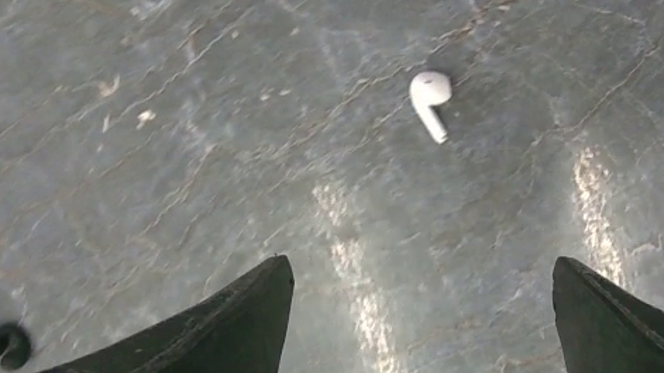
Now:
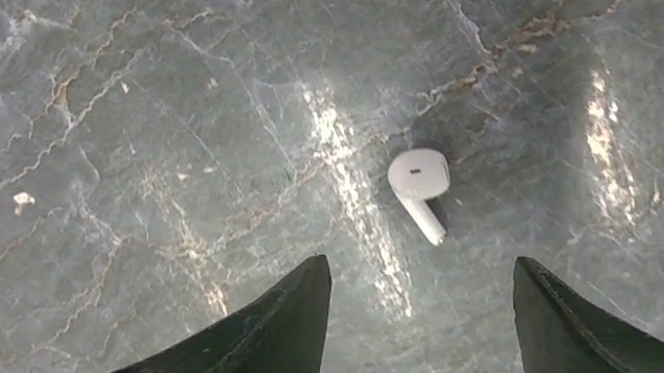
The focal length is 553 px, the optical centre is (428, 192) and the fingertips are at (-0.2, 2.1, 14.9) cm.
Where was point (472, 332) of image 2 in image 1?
[465, 217]
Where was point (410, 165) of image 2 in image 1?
[424, 78]
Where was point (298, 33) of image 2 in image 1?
out of view
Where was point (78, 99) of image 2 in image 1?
[200, 42]
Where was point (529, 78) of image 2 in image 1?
[504, 27]
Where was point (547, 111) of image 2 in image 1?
[517, 49]
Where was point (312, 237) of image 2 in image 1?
[352, 142]
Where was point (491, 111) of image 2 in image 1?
[480, 50]
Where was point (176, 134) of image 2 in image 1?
[264, 67]
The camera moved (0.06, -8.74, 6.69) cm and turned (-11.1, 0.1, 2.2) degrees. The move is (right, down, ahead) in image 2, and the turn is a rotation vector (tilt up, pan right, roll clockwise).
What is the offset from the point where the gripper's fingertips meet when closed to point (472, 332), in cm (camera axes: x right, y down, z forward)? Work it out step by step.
Same point in image 1: (465, 217)
Lens distortion: small
With the camera's turn undone = (465, 217) rotated by (11.1, -0.1, -2.2) degrees = (463, 108)
Disparity in y = 108 - 332 = -224 px
Pixels from centre = 108 - 192 = -84 px
Depth = (focal length × move down - pixels from centre × move ahead) / disparity = (553 × (-8.74) - (-84) × 6.69) / (-224) = (-4833.22 - (-561.96)) / (-224) = -4271.26 / (-224) = 19.1 cm
Right of the camera = (x - centre x) × depth / focal length = (472 - 428) × 19.1 / 553 = 1.5 cm
Down from the camera = (y - centre y) × depth / focal length = (332 - 192) × 19.1 / 553 = 4.8 cm
Offset = (right, down, depth) - fingertips = (1.5, 4.8, 19.1) - (-0.2, 2.1, 14.9) = (1.7, 2.7, 4.2) cm
Would the fingertips close on that exact spot? no
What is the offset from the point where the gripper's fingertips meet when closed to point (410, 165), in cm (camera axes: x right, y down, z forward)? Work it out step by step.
Same point in image 1: (424, 78)
Lens distortion: small
With the camera's turn undone = (424, 78) rotated by (11.1, -0.1, -2.2) degrees = (416, -40)
Disparity in y = -40 - 165 = -205 px
Pixels from centre = -40 - 192 = -232 px
Depth = (focal length × move down - pixels from centre × move ahead) / disparity = (553 × (-8.74) - (-232) × 6.69) / (-205) = (-4833.22 - (-1552.08)) / (-205) = -3281.14 / (-205) = 16.0 cm
Right of the camera = (x - centre x) × depth / focal length = (410 - 428) × 16.0 / 553 = -0.5 cm
Down from the camera = (y - centre y) × depth / focal length = (165 - 192) × 16.0 / 553 = -0.8 cm
Offset = (right, down, depth) - fingertips = (-0.5, -0.8, 16.0) - (-0.2, 2.1, 14.9) = (-0.3, -2.9, 1.1) cm
Would the fingertips close on that exact spot? no
